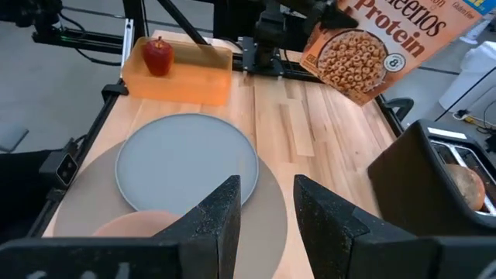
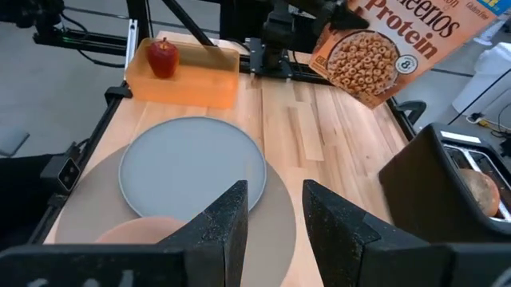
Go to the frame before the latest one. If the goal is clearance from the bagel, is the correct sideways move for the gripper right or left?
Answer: Left.
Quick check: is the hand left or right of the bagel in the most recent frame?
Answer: Left.
